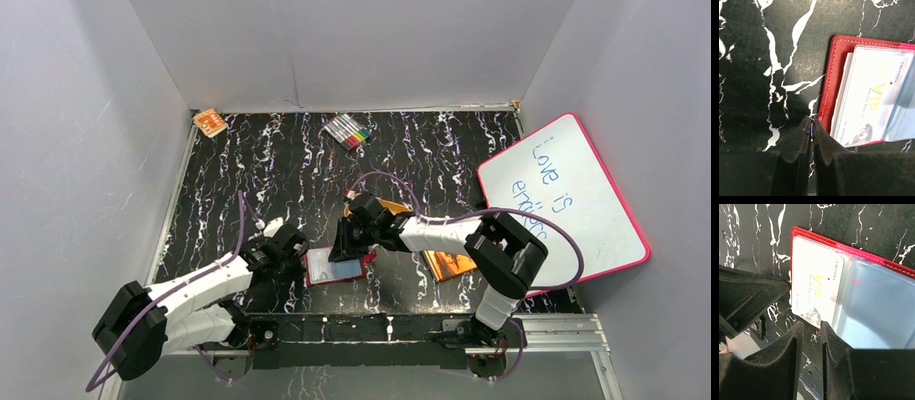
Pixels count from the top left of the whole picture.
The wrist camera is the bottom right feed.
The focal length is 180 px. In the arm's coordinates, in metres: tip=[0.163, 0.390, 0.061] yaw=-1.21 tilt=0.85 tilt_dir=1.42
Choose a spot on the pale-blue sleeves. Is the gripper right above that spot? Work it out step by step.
Pale-blue sleeves: pixel (888, 310)
Where the gripper would land: (836, 309)
Offset right in the picture ~ 0.049 m
Offset up in the picture ~ 0.020 m
Picture right, in the arm's axes = (cos(yaw), sin(yaw)) = (cos(-1.21), sin(-1.21)) = (0.353, -0.936)
Picture up, in the arm's axes = (-sin(yaw), cos(yaw)) = (0.936, 0.353)
Move = offset right * picture right + offset up * picture up = 0.049 * (0.353, -0.936) + 0.020 * (0.936, 0.353) = (0.036, -0.039) m
Target = tip + move = (0.163, 0.390) + (0.036, -0.039) = (0.199, 0.351) m
Distance to move = sqrt(0.036**2 + (-0.039)**2) = 0.053 m
Lined up (within 0.02 m)? 0.053 >= 0.02, so no
